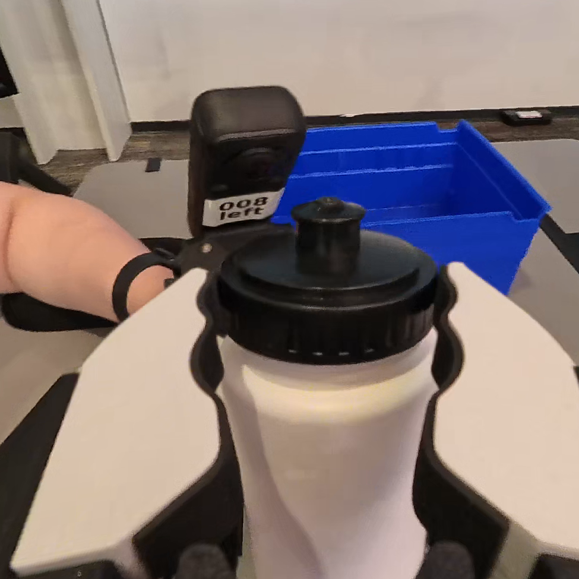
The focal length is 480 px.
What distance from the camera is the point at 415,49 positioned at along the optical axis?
2692mm

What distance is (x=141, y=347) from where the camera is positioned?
3.93 inches

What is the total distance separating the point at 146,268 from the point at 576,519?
32.4 centimetres

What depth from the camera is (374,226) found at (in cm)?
37.3

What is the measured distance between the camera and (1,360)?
16.91 inches

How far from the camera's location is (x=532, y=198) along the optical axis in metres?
0.392

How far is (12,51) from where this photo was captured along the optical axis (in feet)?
8.092

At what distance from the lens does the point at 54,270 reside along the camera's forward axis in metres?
0.416

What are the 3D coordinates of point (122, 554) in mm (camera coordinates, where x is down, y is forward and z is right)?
(34, 63, -21)

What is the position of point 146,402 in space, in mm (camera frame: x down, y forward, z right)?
(20, 86, -24)

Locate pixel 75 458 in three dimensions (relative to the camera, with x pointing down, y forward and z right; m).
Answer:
(0.026, 0.076, -0.032)

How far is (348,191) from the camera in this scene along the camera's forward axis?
1.872 feet

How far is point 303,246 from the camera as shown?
13.4 centimetres
